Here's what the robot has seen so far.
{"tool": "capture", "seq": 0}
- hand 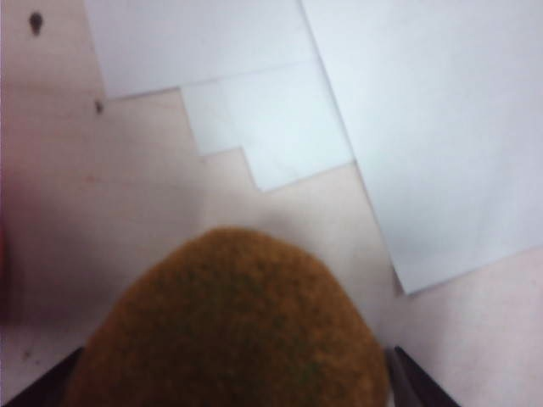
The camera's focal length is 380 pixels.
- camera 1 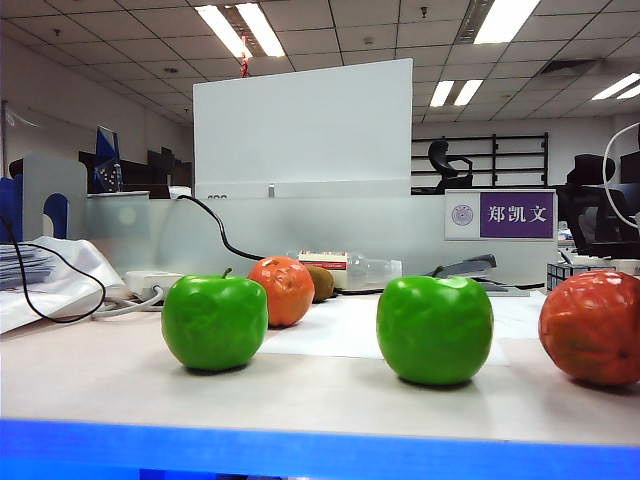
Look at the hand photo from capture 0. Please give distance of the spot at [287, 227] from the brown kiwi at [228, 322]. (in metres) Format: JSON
{"value_m": 0.027}
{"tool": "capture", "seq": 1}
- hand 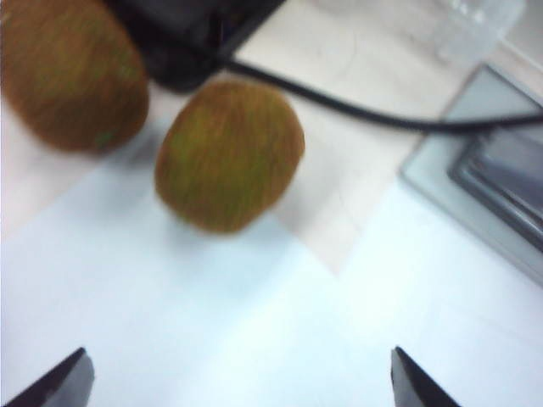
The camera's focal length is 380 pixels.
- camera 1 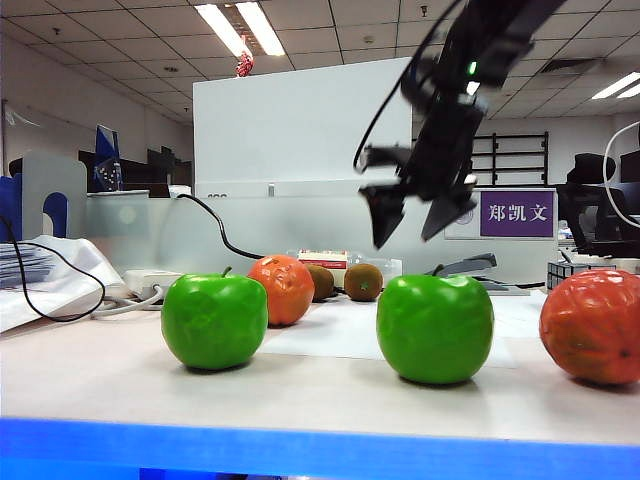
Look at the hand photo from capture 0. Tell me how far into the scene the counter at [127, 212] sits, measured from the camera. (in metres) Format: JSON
{"value_m": 0.097}
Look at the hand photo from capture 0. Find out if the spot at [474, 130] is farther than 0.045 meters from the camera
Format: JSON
{"value": true}
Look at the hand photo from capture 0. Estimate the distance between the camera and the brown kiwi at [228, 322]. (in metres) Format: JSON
{"value_m": 0.095}
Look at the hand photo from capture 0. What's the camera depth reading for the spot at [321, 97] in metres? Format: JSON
{"value_m": 0.091}
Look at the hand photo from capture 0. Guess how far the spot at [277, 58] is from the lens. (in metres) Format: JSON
{"value_m": 0.090}
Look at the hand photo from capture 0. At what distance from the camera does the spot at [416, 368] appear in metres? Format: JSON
{"value_m": 0.089}
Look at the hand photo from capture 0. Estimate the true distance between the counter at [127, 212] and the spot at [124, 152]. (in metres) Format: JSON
{"value_m": 0.015}
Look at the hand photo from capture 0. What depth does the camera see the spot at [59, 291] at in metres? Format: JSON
{"value_m": 0.101}
